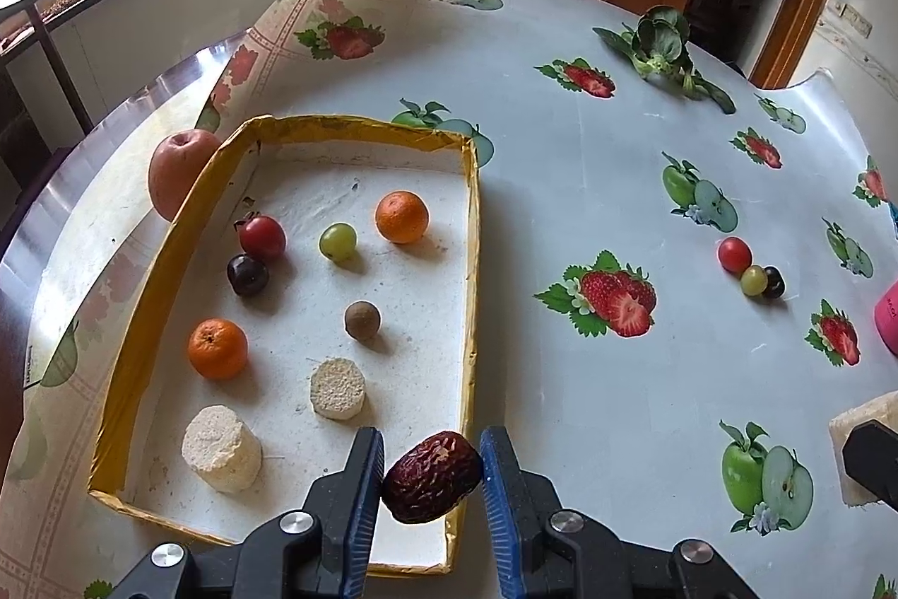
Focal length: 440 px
From the viewpoint of this photo, the red apple is 26.2 cm away.
Lengthwise, the dark red date comes in at around 2.9 cm.
The segment joining the red apple at (177, 178) and the yellow-rimmed tray at (472, 287) has a length of 22.3 cm.
From the dark small fruit at (774, 282) to the dark red date at (432, 486) it is 35.0 cm.
